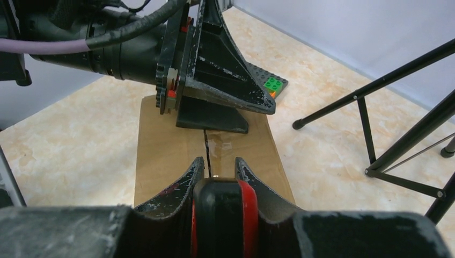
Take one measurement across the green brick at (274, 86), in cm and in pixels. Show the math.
Physical size ≈ 3.8 cm
Opposite edges: (265, 82), (281, 90)
Size in pixels = √((281 - 265)² + (90 - 82)²) = 18 px
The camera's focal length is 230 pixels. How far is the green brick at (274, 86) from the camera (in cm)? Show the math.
Depth = focal length × physical size / size in pixels = 230 × 3.8 / 18 = 48.6 cm
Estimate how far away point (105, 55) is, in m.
0.19
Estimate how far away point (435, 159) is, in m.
0.43
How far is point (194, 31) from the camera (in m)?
0.18
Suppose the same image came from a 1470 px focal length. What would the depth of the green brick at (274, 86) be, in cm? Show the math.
Depth = focal length × physical size / size in pixels = 1470 × 3.8 / 18 = 310.3 cm
